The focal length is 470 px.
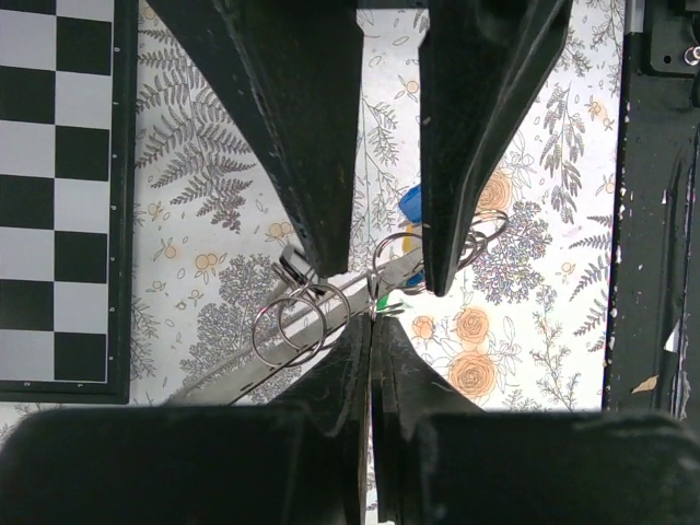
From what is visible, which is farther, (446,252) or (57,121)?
(57,121)

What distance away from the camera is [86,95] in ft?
1.09

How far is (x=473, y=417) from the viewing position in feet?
0.11

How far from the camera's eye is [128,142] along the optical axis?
1.097 feet

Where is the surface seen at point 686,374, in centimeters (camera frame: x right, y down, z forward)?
(28.5, 9.5, 37.4)

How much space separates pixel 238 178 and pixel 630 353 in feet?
1.14

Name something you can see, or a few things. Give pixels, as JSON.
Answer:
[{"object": "keyring", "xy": [373, 307]}]

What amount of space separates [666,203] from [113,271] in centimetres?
43.0

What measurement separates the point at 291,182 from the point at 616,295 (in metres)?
0.35

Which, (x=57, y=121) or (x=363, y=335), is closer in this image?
(x=363, y=335)

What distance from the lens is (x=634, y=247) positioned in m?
0.37

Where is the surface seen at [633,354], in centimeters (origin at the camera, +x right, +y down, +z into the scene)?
(23.9, 7.8, 37.5)

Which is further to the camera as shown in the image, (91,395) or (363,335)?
(91,395)

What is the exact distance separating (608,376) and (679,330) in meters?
0.07

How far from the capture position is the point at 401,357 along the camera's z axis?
4.02 inches

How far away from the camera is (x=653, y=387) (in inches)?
14.91

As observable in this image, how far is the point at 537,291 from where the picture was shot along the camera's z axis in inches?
14.55

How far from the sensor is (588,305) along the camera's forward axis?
371mm
